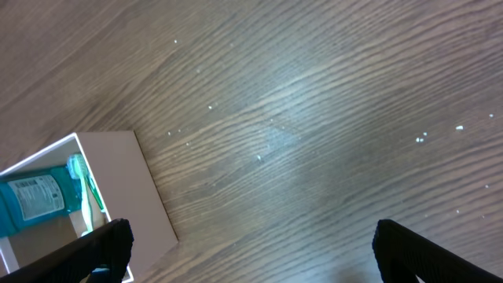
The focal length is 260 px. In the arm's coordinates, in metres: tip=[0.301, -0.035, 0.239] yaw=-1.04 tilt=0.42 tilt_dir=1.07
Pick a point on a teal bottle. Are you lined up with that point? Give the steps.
Teal bottle: at (39, 193)
Spot straight below the gripper: (292, 154)
Gap right in the image: about -0.348 m
Gap up in the image: about -0.059 m
Image right, in the arm's axes = (cos(yaw), sin(yaw)) = (cos(-1.04), sin(-1.04)) = (0.506, -0.862)
Image up, in the arm's axes = (-sin(yaw), cos(yaw)) = (0.862, 0.506)
Move = gap right * image right + gap up * image up = -0.348 * (0.506, -0.862) + (-0.059) * (0.862, 0.506) = (-0.227, 0.270) m
Target = tip + move = (0.301, -0.035) + (-0.227, 0.270) = (0.074, 0.235) m
Length of the move = sqrt((-0.227)^2 + 0.270^2) = 0.353 m
Lined up (within 0.02 m)? 0.353 >= 0.02, so no
